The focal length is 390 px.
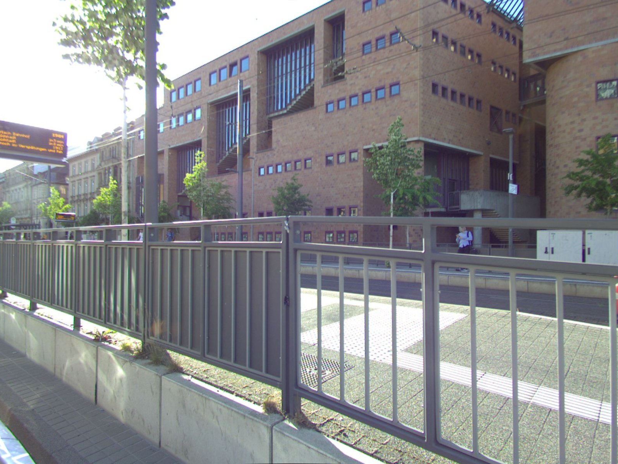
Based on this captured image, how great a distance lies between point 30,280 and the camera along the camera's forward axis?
449 cm

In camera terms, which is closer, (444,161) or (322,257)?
(322,257)

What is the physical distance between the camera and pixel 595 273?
1139 centimetres

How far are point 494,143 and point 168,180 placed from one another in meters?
37.5

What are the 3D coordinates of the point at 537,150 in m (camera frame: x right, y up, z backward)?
(24.27, 8.40, -41.93)

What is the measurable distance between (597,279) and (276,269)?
10.3 meters

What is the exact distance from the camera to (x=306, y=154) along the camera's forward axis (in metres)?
34.3

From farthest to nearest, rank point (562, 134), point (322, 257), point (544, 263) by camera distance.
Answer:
point (562, 134), point (322, 257), point (544, 263)

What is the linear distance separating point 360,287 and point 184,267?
1106cm

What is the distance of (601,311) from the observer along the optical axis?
744 cm

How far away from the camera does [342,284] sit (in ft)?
38.1

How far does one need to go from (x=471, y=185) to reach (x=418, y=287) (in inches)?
1008

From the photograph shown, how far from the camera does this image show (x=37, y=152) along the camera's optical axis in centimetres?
863

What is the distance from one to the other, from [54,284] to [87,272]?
2.92 feet

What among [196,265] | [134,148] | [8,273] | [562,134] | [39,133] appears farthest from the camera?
[134,148]

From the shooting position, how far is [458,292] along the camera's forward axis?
34.1 ft

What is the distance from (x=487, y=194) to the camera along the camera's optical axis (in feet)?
97.5

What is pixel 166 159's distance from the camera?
49.5m

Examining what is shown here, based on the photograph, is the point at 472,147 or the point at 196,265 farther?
the point at 472,147

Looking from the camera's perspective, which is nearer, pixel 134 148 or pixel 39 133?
pixel 39 133

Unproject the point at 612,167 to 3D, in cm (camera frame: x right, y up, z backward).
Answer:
(1445, 298, -1893)

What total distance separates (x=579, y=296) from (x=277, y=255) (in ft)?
42.4

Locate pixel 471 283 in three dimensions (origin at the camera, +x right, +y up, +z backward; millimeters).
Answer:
(4478, -1371, -10843)
